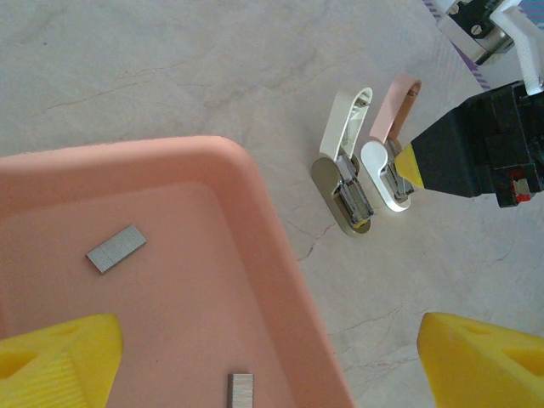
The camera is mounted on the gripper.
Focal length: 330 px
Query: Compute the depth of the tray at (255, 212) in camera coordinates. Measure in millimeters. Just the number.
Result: 185
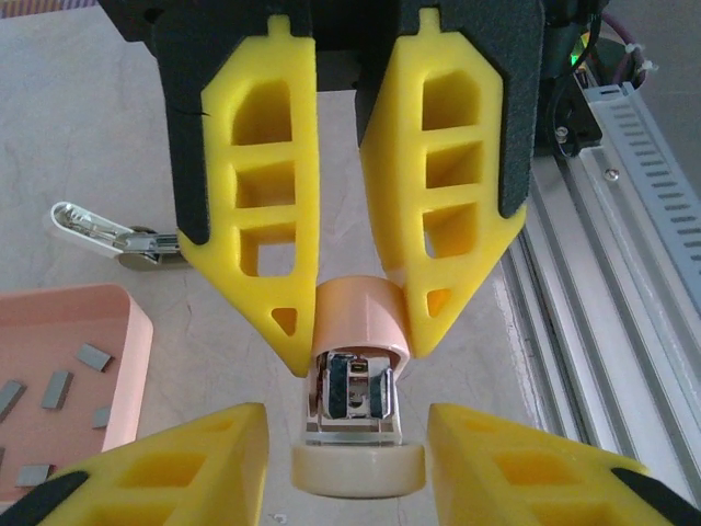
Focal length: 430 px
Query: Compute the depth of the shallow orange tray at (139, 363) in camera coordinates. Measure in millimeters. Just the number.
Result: 292
